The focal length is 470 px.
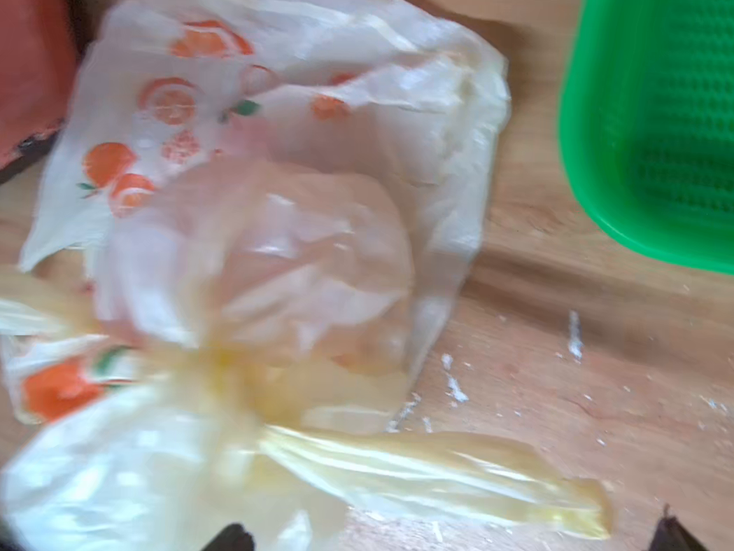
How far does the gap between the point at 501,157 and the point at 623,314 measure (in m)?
0.134

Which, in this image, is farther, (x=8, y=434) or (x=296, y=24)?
(x=8, y=434)

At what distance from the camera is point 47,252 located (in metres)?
0.492

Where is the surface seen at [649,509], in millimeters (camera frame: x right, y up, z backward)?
(177, -137, -266)

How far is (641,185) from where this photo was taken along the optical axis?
0.284 meters

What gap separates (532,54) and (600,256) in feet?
0.482

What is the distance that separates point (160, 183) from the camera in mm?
417

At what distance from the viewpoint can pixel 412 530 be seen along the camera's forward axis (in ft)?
1.087

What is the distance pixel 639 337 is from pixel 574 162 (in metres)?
0.132

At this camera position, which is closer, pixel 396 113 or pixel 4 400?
pixel 396 113

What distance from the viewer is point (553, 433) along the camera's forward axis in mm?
296

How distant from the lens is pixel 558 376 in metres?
0.298

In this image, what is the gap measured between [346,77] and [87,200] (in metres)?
0.252

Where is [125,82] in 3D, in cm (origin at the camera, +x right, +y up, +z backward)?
(-18.9, 14.5, -42.5)

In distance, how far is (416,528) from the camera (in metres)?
0.330

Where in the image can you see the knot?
[231, 379]

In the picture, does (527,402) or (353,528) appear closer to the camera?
(527,402)

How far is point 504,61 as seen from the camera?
32.2 centimetres
